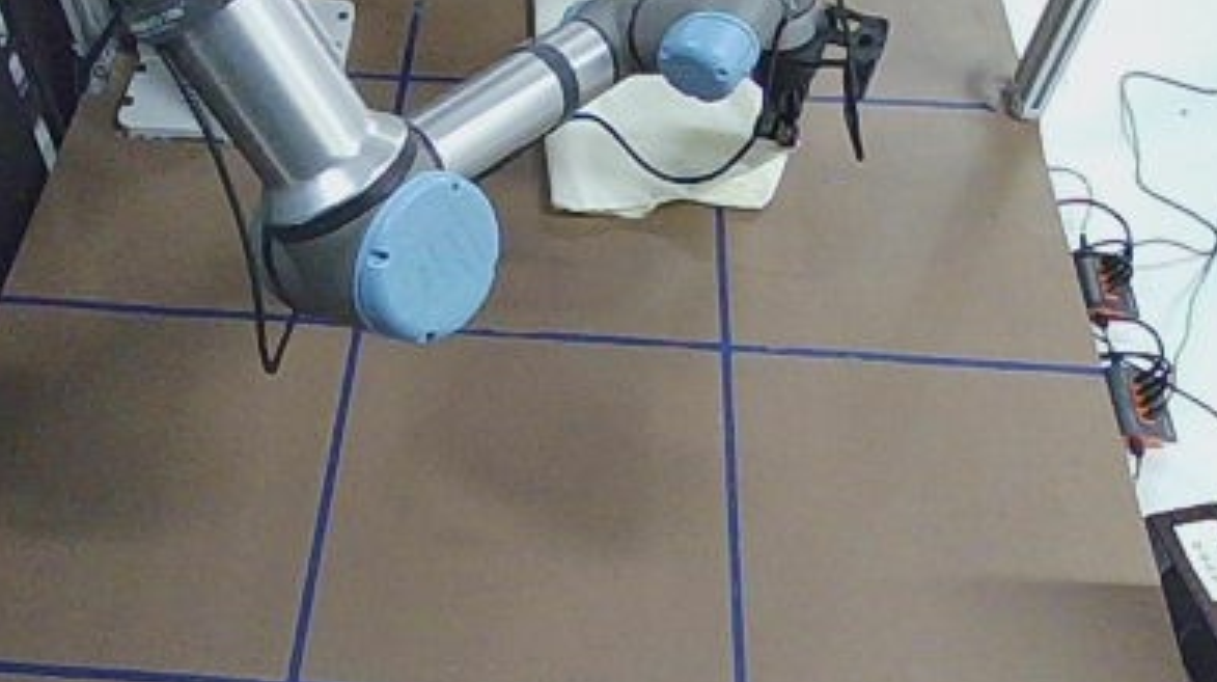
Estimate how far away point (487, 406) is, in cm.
118.7
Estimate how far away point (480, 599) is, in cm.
106.2
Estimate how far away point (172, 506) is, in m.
1.118
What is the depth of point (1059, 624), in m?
1.053
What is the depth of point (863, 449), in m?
1.159
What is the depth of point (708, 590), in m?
1.072
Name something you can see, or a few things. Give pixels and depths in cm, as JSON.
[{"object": "orange black connector block", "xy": [1106, 278], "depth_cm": 137.5}]
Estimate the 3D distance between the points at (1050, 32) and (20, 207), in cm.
123.1
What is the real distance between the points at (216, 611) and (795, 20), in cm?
76.4
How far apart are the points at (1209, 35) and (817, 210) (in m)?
0.812
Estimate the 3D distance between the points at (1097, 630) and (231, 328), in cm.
90.4
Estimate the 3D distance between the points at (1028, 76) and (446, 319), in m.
0.963
